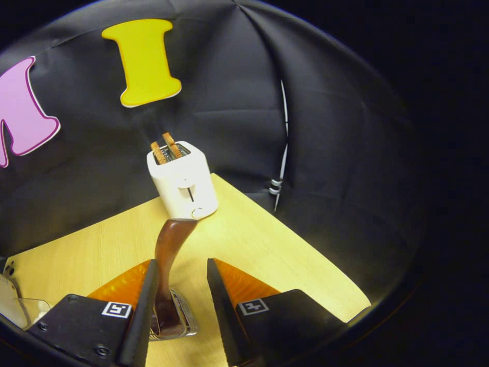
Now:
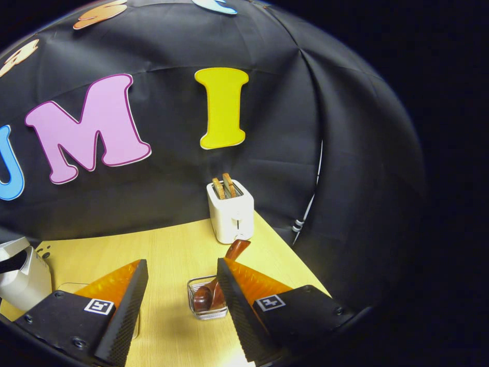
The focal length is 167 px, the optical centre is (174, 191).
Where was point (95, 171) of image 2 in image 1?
[9, 165]
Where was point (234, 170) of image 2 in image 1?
[178, 129]
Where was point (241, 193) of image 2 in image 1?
[188, 152]
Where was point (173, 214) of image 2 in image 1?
[115, 198]
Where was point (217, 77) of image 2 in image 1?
[129, 29]
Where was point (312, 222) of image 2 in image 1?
[294, 180]
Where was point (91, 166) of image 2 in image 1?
[4, 162]
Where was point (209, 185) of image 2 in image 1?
[150, 152]
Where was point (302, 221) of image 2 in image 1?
[280, 181]
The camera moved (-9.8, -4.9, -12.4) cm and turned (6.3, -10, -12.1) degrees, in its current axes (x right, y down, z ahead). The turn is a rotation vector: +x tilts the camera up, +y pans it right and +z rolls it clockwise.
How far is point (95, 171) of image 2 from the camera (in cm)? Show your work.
In image 1: (9, 165)
Lens distortion: too large to triangulate
Depth by eye ~ 47.2 cm
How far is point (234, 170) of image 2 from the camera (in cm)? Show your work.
In image 1: (178, 129)
Lens distortion: too large to triangulate
Depth by eye ~ 60.5 cm
